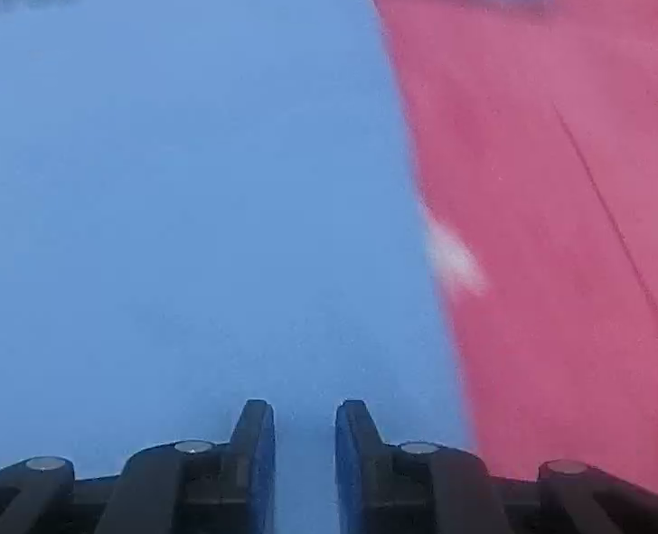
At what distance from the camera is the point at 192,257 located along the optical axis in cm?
17.5

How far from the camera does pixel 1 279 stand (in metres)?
0.167

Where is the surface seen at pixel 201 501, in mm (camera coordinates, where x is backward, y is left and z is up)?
(-86, 17, -32)

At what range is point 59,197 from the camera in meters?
0.183

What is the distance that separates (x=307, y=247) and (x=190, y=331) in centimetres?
4.0

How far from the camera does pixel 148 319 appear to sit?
0.162 m

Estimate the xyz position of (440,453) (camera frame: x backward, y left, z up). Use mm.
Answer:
(-95, -16, -27)

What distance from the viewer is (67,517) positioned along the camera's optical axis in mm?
80

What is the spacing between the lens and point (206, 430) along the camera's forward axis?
14.9cm

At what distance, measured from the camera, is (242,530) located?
0.087 metres

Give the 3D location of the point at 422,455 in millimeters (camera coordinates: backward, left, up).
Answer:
(-95, -14, -28)

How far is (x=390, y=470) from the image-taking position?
0.095 metres

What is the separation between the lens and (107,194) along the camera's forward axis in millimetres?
185
